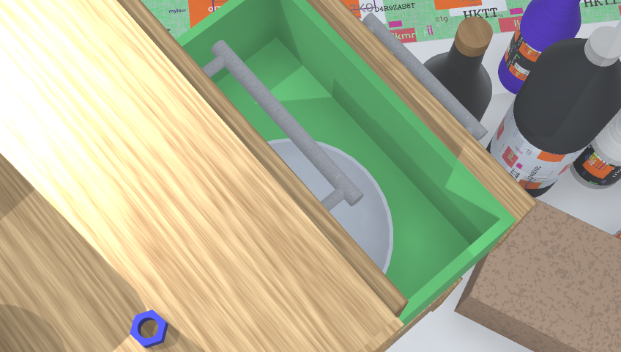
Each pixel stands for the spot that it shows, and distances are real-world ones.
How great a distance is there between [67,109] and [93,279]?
3.80 inches

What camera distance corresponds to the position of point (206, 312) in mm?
442

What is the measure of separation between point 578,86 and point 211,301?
0.45 metres

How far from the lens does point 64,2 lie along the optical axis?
0.50 m

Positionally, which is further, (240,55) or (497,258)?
(497,258)

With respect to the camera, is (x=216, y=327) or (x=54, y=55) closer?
(x=216, y=327)

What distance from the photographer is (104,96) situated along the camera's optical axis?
18.86 inches

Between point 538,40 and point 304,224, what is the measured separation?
1.823 ft

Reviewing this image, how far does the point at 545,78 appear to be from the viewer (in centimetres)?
78.9

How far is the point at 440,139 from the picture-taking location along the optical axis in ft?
2.11

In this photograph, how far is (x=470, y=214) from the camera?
26.38 inches

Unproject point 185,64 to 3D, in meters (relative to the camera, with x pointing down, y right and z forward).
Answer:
(-0.063, -0.071, 0.493)

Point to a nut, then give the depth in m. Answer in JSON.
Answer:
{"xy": [140, 321], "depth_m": 0.434}

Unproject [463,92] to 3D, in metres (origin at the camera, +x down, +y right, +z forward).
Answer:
(-0.077, 0.142, 0.811)

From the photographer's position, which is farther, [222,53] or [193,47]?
[193,47]

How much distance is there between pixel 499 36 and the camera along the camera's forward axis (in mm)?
1077

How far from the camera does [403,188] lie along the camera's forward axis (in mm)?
734

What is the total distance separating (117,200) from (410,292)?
1.039ft
